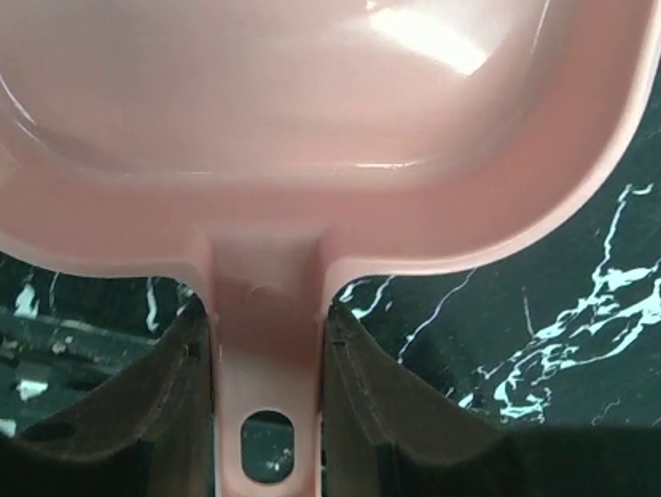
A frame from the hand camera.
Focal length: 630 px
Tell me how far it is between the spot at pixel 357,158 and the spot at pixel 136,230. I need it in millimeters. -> roughly 53 millimeters
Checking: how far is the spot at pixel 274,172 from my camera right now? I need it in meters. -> roughly 0.145 meters
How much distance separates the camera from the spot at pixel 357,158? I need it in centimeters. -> roughly 14.6 centimeters
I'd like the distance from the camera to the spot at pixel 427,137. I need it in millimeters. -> roughly 145 millimeters
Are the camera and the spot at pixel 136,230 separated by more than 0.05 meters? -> yep
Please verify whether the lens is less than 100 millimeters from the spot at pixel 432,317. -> nope
